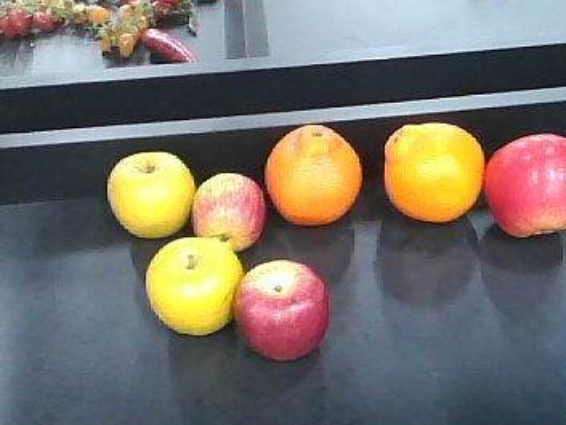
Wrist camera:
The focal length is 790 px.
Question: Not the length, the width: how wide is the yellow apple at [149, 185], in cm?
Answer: 8 cm.

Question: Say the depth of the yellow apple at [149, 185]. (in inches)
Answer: 28 in.

